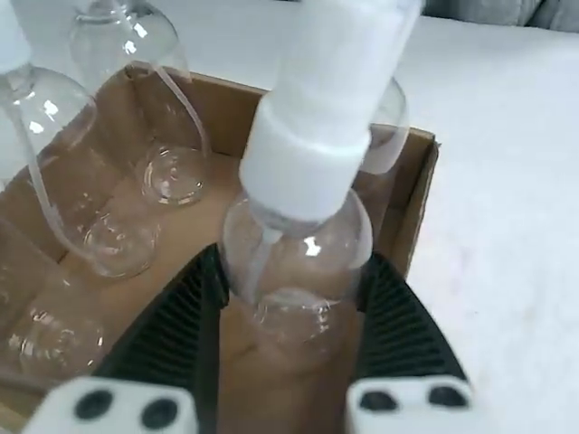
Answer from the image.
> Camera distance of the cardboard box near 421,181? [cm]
approximately 17.1 centimeters
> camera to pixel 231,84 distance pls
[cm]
approximately 19.3 centimeters
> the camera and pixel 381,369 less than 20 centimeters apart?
yes
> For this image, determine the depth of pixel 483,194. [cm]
approximately 22.0 centimeters
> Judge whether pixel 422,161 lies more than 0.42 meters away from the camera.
no
